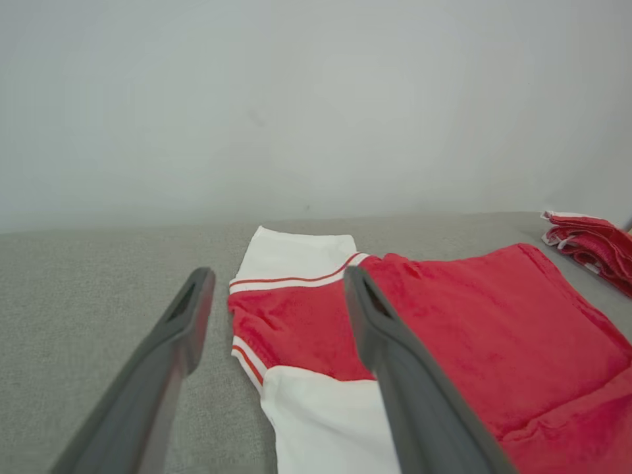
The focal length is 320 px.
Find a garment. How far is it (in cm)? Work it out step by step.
Position in the image: (600, 245)
Edge pixels: (599, 275), (626, 232)
Size in pixels = sqrt((626 - 599)^2 + (275 - 232)^2) = 51 px
Real size: about 6.5 cm
Depth = focal length * real size / size in pixels = 320 * 6.5 / 51 = 40.8 cm
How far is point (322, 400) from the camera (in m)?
0.205
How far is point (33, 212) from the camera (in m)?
0.507
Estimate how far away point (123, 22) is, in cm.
40.0
